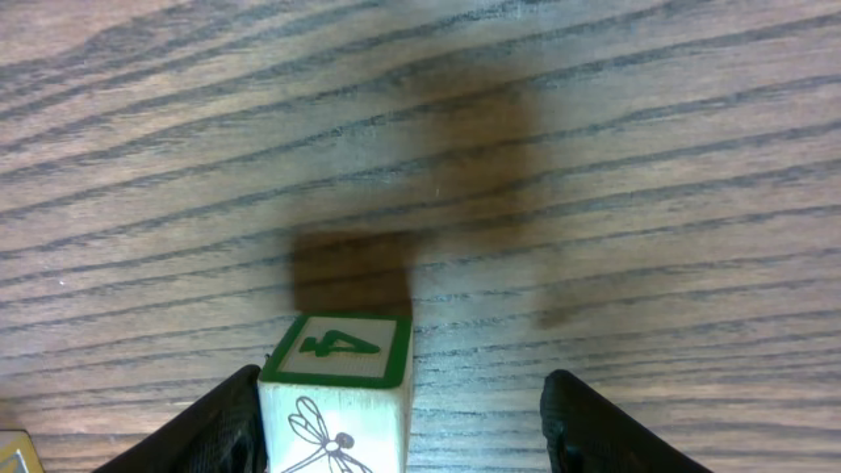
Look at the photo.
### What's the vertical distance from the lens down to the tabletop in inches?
3.9 inches

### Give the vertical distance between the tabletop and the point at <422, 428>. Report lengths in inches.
0.0 inches

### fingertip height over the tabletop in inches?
0.8 inches

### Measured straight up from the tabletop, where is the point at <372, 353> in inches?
0.9 inches

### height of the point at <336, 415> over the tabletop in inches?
1.4 inches

